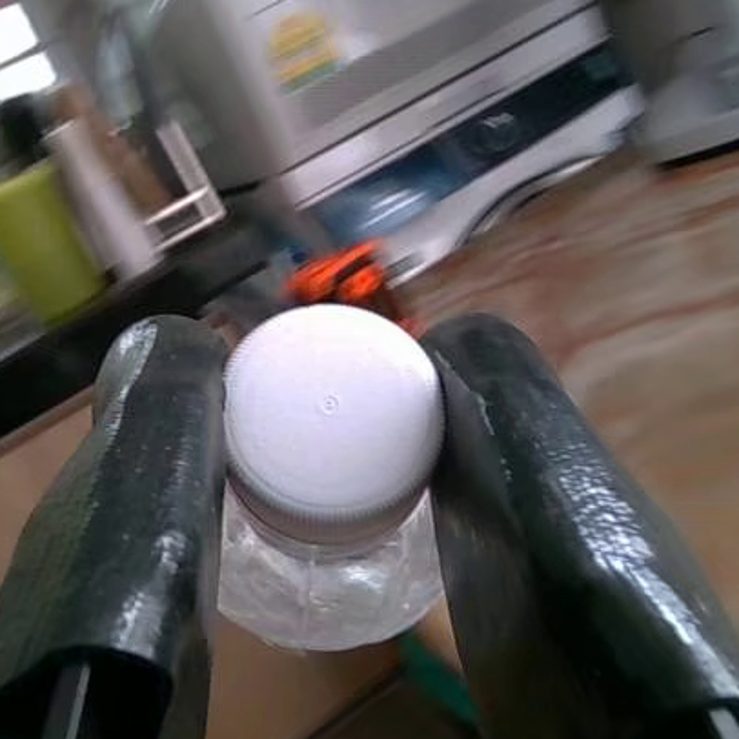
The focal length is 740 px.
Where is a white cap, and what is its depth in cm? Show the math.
Pixel: (332, 390)
Edge pixels: (334, 306), (334, 543)
Apparent size = 543 - 306 = 237 px
Physical size ≈ 2.9 cm
Depth = focal length × physical size / apparent size = 740 × 2.9 / 237 = 9.1 cm
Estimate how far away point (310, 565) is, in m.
0.103
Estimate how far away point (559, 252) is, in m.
0.653
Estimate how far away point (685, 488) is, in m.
0.311
